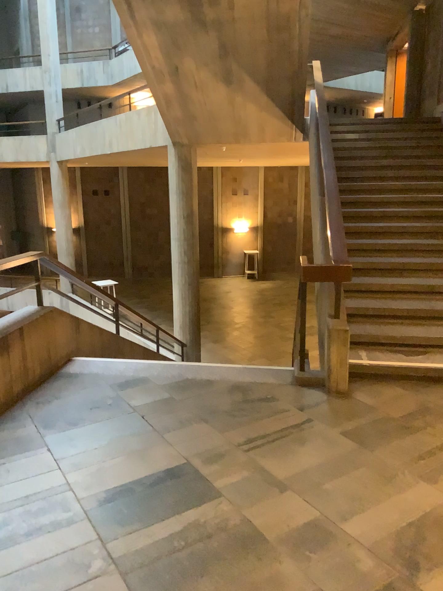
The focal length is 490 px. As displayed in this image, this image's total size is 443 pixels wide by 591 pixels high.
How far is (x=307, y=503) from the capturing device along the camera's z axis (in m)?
2.31

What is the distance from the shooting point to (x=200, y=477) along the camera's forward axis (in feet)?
8.23

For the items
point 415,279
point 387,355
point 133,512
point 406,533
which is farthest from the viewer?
point 415,279

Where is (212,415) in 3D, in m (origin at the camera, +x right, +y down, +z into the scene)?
(-0.05, 0.82, 3.19)

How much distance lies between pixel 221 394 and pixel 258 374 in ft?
1.59

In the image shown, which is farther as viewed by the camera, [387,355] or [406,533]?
[387,355]

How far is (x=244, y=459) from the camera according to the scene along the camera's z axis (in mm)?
2678

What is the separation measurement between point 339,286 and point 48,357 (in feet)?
7.52

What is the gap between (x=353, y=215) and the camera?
4.99 meters

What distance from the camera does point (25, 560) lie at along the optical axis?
1.95 meters

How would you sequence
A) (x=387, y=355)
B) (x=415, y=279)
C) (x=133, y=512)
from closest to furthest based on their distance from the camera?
(x=133, y=512) < (x=387, y=355) < (x=415, y=279)

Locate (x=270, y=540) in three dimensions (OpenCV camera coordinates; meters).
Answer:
(0.21, 1.06, 2.07)

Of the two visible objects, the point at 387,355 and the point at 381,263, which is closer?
the point at 387,355

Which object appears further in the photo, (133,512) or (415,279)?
(415,279)

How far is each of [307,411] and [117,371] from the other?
1.55 meters

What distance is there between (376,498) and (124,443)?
1395 millimetres

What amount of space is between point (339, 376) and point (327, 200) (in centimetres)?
146

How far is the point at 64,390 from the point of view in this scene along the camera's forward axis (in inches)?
140

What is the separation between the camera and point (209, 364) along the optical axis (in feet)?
13.6

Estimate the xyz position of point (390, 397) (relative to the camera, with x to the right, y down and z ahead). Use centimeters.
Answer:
(118, 75, 341)

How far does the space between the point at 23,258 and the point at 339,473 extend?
2592 mm

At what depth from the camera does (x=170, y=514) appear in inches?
87.8

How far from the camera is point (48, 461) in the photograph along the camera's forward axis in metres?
2.66
